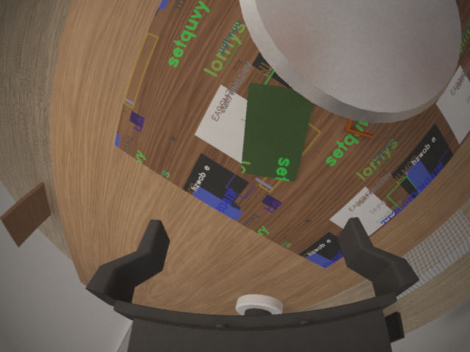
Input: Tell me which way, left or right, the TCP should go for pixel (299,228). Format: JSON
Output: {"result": "right"}
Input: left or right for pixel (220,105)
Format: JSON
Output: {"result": "left"}
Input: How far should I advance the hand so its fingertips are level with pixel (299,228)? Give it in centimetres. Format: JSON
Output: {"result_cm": 6.8}
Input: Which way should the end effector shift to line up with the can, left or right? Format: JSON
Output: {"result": "right"}
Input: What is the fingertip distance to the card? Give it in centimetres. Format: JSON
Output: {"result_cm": 9.4}
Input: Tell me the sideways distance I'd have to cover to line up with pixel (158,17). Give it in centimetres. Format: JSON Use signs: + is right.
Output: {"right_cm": -8.4}
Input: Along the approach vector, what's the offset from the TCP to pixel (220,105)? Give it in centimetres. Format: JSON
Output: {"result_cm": 10.2}
